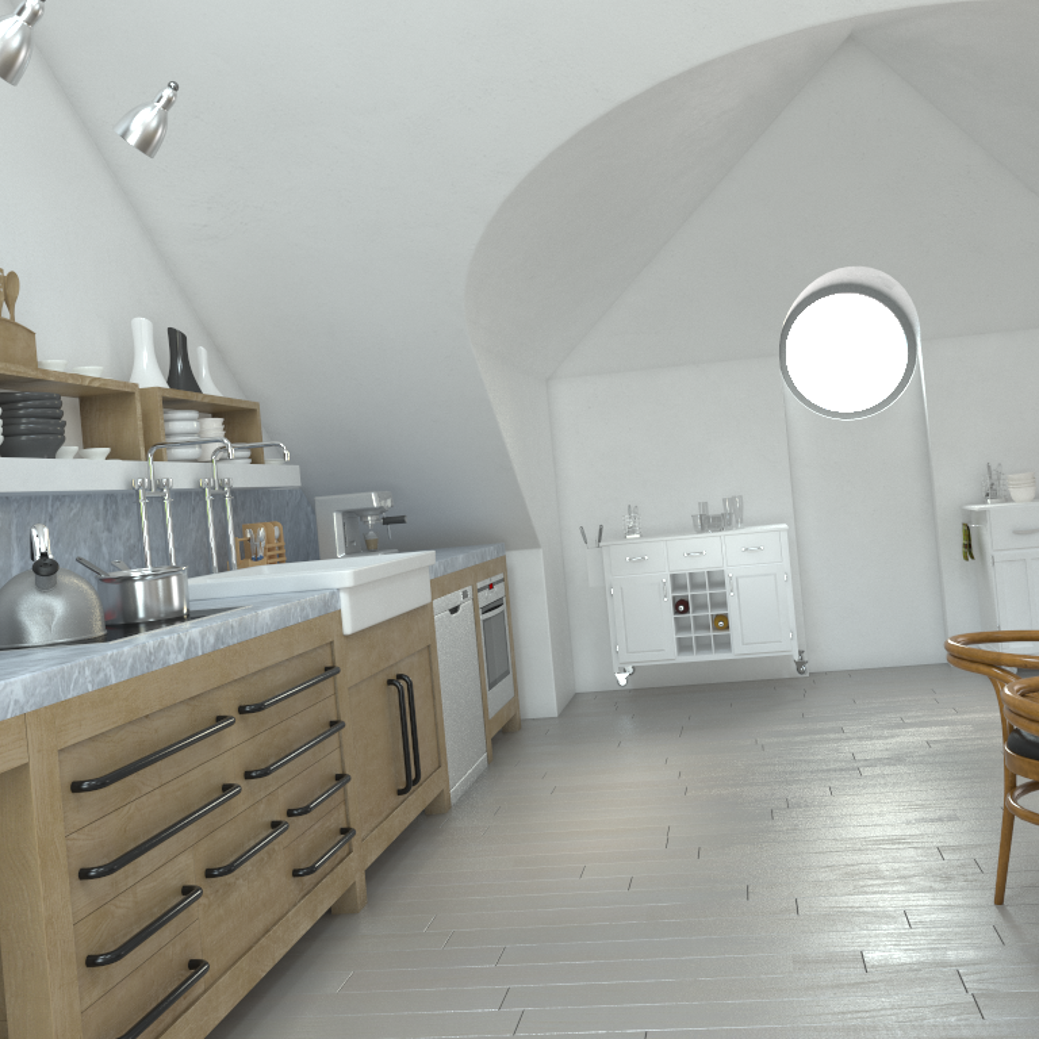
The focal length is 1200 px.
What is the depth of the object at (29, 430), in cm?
354.1
